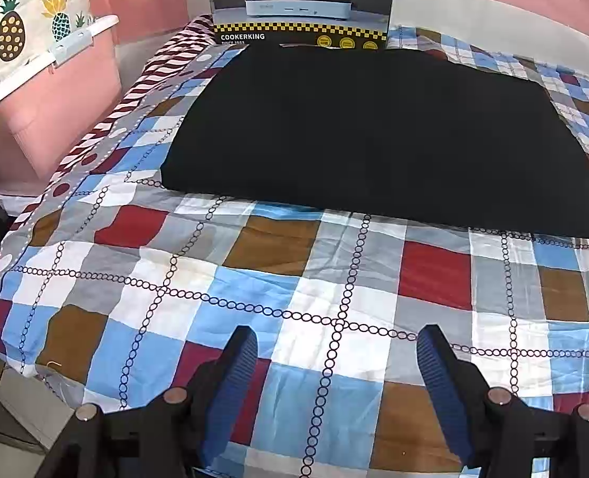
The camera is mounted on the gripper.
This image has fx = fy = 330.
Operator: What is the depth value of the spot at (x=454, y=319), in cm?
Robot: About 25.0 centimeters.
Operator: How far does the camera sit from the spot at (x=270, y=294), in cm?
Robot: About 27.4 centimeters.
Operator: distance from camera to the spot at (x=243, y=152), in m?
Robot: About 0.323 meters.
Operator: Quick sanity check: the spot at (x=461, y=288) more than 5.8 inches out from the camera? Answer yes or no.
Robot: Yes.
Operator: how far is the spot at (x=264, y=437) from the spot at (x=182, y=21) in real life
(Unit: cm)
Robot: About 114.7 centimeters.
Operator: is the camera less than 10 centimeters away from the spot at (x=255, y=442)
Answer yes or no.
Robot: No.
